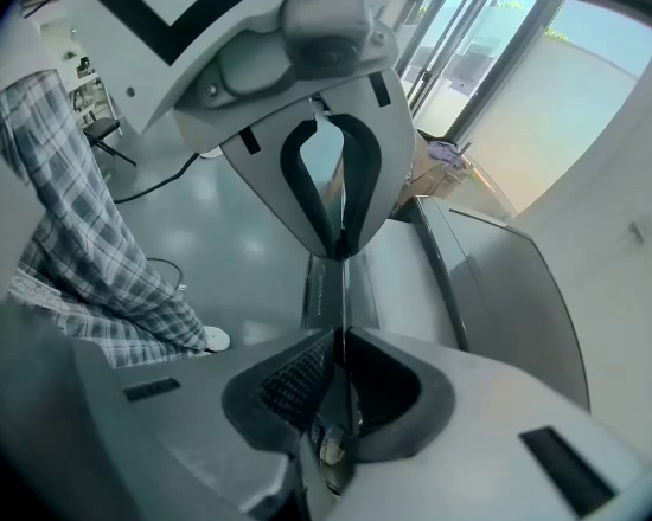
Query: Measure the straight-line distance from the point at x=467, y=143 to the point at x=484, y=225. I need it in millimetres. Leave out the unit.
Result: 816
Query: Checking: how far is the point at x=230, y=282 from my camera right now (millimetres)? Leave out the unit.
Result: 989
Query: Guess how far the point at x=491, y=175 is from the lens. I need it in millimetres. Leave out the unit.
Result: 916
